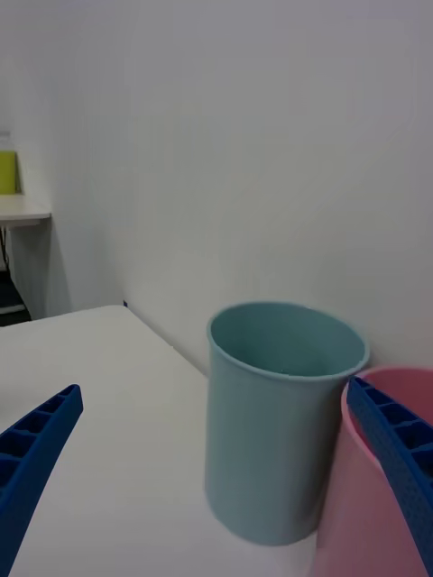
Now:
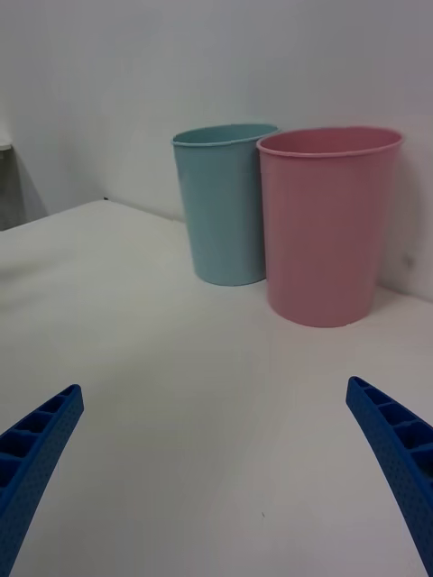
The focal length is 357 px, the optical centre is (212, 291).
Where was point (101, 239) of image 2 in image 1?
[102, 377]
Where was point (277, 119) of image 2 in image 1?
[359, 321]
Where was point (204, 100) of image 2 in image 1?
[262, 258]
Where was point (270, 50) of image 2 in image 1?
[366, 239]
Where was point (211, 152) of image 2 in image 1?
[265, 383]
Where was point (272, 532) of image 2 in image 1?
out of view
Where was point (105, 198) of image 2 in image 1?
[125, 304]
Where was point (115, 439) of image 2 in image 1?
out of view
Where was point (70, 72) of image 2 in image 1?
[119, 173]
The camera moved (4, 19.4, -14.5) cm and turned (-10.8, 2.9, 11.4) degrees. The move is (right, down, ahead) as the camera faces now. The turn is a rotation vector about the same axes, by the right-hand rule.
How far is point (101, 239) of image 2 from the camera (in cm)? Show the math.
In image 1: (102, 377)
Lens distortion: small
Without the rotation = (102, 377) rotated by (10.8, -2.9, -11.4) degrees = (98, 331)
Disparity in y = 331 - 239 = 92 px
Pixels from centre = 331 - 291 = 40 px
Depth = (focal length · move down - pixels from centre · move ahead) / disparity = (357 · 19.4 - 40 · (-14.5)) / 92 = (6925.8 - (-580)) / 92 = 7505.8 / 92 = 81.6 cm
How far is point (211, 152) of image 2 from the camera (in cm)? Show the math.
In image 1: (265, 383)
Lens distortion: small
Without the rotation = (265, 383) rotated by (10.8, -2.9, -11.4) degrees = (256, 304)
Disparity in y = 304 - 152 = 152 px
Pixels from centre = 304 - 291 = 13 px
Depth = (focal length · move down - pixels from centre · move ahead) / disparity = (357 · 19.4 - 13 · (-14.5)) / 152 = (6925.8 - (-188.5)) / 152 = 7114.3 / 152 = 46.8 cm
